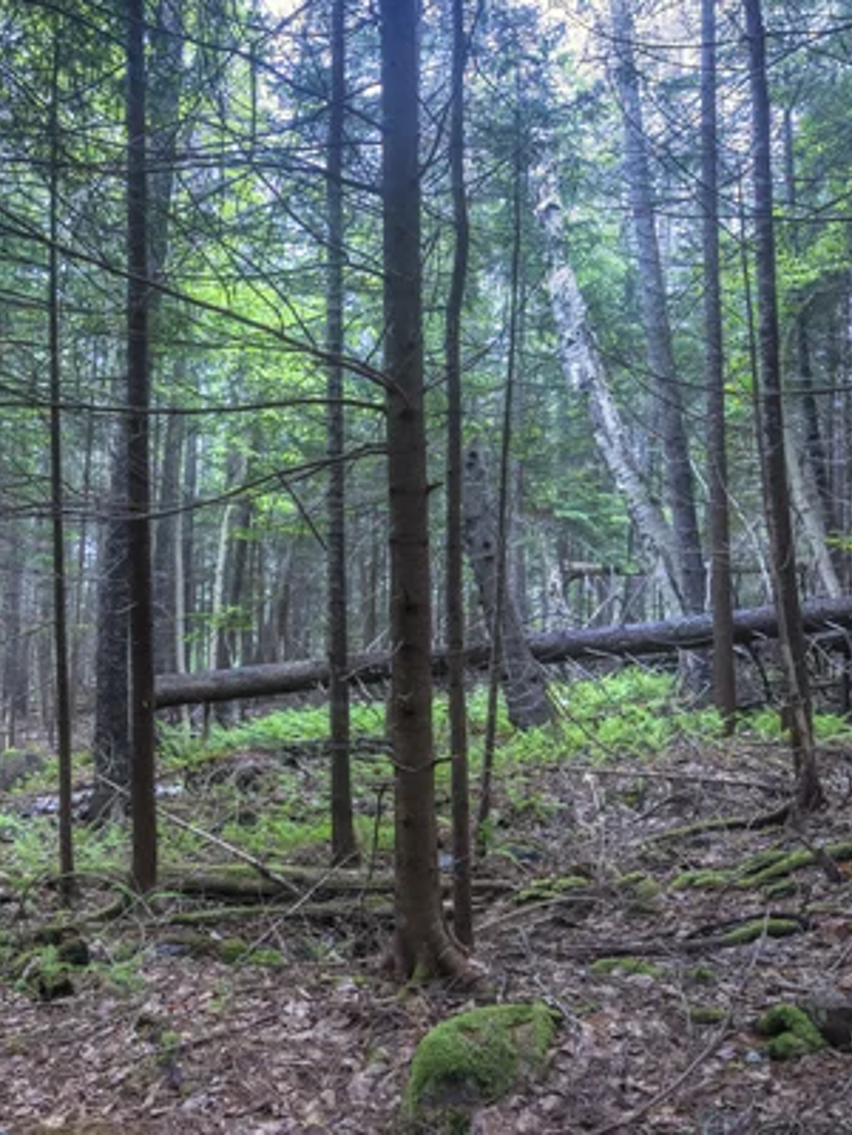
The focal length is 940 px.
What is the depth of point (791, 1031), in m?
4.08
